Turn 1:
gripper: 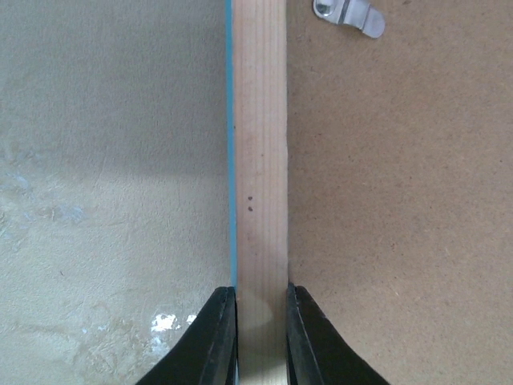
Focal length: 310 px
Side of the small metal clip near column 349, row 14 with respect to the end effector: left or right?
right

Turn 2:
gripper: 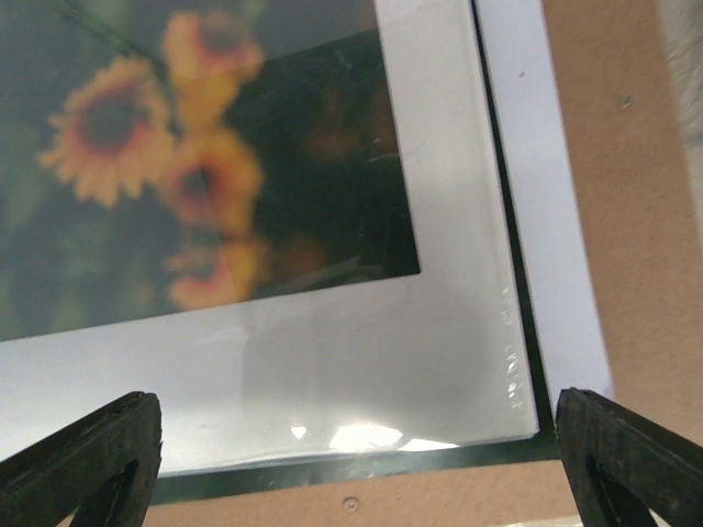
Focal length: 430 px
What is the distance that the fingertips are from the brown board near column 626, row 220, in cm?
9.2 centimetres

